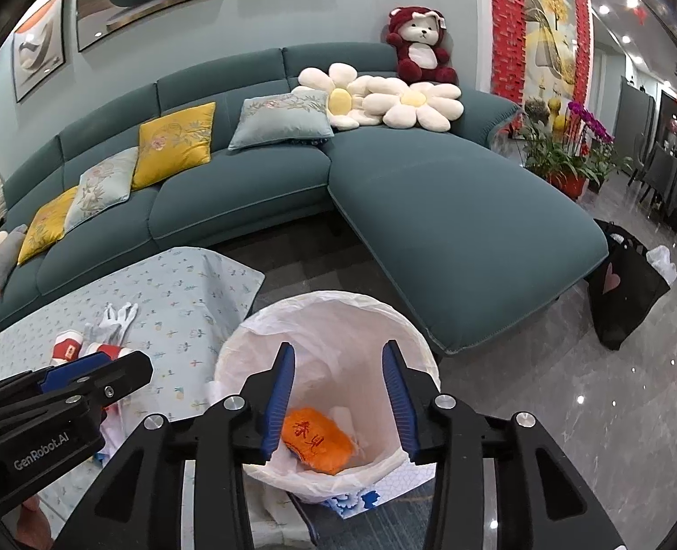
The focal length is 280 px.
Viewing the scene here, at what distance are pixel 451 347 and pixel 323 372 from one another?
23.6cm

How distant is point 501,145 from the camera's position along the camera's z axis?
1.52 metres

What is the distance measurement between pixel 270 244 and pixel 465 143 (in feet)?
3.12

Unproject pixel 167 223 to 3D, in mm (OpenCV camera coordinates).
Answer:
(-592, -181, 820)

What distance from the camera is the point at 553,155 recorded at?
1.13m

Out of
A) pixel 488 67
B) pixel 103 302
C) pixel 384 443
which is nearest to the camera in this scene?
pixel 384 443

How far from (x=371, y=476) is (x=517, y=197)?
2.519 ft

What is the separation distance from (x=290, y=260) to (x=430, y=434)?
1098 mm

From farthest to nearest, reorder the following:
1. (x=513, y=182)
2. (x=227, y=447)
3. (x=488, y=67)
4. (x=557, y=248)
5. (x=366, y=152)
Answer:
(x=488, y=67), (x=366, y=152), (x=513, y=182), (x=557, y=248), (x=227, y=447)

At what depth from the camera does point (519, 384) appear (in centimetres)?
67.3

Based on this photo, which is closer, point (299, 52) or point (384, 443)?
point (384, 443)

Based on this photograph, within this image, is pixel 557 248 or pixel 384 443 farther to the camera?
pixel 557 248

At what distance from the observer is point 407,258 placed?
0.57 meters

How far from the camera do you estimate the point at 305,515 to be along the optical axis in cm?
23.1

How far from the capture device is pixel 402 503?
1.574 ft

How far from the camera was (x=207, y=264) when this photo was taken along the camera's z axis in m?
0.49

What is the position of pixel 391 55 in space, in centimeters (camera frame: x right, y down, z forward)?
(32.3, -134.6, 128.0)

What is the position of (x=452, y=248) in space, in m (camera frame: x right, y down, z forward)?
(0.229, -0.054, 0.526)

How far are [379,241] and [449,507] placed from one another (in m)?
0.63

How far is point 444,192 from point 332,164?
44.2 cm

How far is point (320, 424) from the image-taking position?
0.41 meters

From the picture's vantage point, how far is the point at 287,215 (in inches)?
40.21
